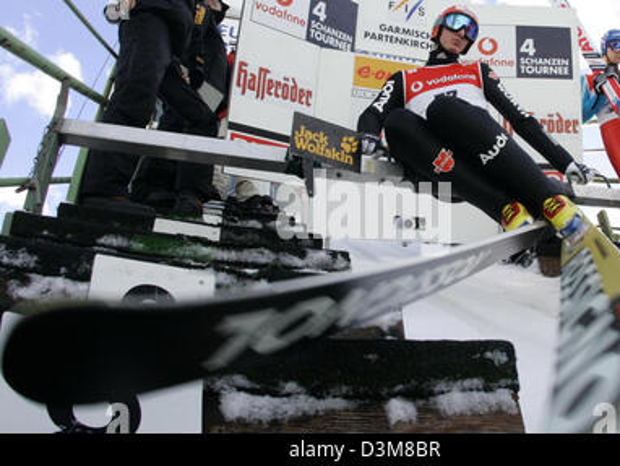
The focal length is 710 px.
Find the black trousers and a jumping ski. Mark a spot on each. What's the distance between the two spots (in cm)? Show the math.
Black trousers: at (140, 104), depth ≈ 297.1 cm
Jumping ski: at (607, 335), depth ≈ 160.8 cm
Offset in the image plane ≈ 167.0 cm
Depth offset = 297.1 - 160.8 = 136.3 cm
Distance = sqrt(offset in the image plane^2 + depth offset^2) = sqrt(167.0^2 + 136.3^2) = 215.6 cm
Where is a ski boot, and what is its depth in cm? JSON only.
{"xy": [515, 223], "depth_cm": 271.8}
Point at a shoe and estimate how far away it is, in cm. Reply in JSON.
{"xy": [117, 205], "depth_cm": 281.9}
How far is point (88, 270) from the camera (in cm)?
201.9
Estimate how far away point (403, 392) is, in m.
1.86
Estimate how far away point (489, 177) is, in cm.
284.7
